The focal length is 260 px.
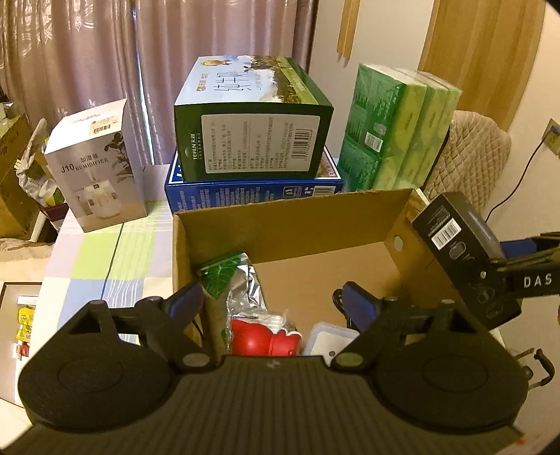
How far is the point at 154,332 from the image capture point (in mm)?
71

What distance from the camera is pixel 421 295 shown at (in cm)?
34.8

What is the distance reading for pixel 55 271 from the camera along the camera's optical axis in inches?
12.99

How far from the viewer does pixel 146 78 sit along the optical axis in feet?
3.375

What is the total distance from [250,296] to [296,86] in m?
0.295

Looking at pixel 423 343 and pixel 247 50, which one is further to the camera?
pixel 247 50

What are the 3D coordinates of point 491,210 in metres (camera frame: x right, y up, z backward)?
(0.809, 0.043, -0.716)

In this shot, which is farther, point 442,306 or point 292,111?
point 292,111

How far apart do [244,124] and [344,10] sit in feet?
2.423

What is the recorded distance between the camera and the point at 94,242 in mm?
384

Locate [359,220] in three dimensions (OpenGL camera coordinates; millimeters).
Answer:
(127, 2, -371)

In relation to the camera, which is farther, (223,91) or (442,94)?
(442,94)

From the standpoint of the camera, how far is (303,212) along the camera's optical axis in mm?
327

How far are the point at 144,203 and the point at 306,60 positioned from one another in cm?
110.1

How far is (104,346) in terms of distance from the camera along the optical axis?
5.6 centimetres

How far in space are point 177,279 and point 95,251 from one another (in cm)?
25.9

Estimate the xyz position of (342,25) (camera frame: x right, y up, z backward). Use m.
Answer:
(0.237, 0.671, -0.684)

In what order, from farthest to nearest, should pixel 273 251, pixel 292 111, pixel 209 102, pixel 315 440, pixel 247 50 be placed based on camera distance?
pixel 247 50 → pixel 273 251 → pixel 292 111 → pixel 209 102 → pixel 315 440

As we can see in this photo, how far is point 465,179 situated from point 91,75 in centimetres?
168.1

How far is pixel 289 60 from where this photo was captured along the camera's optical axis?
455mm

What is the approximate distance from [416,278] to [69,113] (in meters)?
1.675

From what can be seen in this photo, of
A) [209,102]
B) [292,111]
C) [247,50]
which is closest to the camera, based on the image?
[209,102]

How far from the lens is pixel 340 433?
3.7cm
